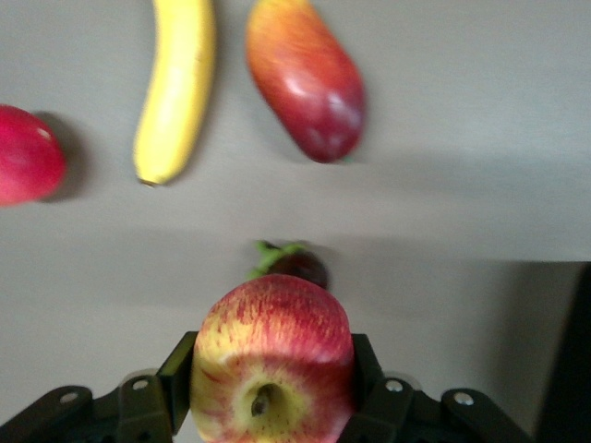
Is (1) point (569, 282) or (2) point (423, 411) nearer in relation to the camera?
(2) point (423, 411)

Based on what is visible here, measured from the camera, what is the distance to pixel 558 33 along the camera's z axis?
266 mm

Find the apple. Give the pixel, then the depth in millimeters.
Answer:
(272,369), 128 millimeters

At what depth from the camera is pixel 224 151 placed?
0.969 ft

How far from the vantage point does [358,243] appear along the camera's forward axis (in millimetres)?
307

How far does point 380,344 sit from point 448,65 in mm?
242

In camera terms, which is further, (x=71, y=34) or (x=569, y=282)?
(x=569, y=282)

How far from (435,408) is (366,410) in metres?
0.027

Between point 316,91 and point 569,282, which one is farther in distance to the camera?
point 569,282

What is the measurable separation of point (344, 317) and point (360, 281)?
164mm

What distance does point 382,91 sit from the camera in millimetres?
280

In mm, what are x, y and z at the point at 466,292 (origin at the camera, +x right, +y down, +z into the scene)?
(148, 59, 313)

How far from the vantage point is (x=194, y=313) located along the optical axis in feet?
1.074

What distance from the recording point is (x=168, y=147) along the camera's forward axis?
0.264 metres

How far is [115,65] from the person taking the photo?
284mm

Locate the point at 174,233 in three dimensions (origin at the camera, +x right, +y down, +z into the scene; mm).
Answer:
(-108, 7, 311)

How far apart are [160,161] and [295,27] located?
0.135m

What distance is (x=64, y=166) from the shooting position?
0.286 meters
